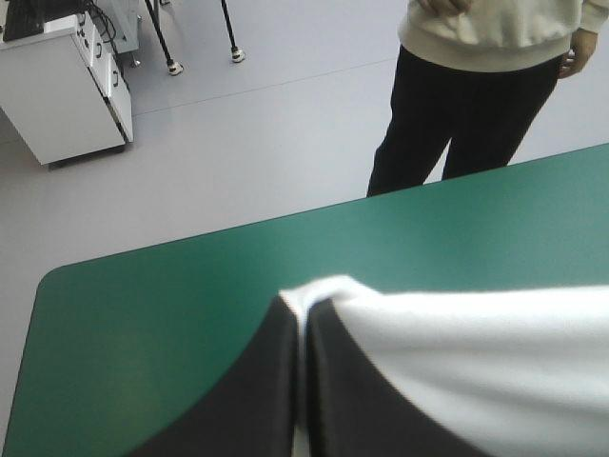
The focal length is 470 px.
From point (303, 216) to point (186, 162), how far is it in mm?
1548

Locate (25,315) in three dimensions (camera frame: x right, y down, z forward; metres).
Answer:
(-0.988, 0.397, 1.707)

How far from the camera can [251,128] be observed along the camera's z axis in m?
2.27

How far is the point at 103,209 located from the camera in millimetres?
2025

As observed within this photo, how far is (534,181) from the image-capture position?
2.369ft

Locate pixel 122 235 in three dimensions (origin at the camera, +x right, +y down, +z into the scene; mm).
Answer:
(-719, 124, 1908)

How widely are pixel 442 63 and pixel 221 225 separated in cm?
116.2

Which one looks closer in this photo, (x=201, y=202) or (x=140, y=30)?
(x=201, y=202)

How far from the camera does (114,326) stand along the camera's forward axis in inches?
25.26

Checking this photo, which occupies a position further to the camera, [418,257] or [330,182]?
[330,182]

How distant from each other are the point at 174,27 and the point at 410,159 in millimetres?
2387

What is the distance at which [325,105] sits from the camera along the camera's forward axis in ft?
7.60

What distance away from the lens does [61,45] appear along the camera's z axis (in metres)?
1.87

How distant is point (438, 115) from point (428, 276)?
0.57 meters

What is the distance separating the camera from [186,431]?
2.50 inches

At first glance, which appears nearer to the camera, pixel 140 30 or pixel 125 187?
pixel 125 187

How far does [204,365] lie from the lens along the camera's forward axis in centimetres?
58.4

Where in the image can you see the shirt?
(476,362)
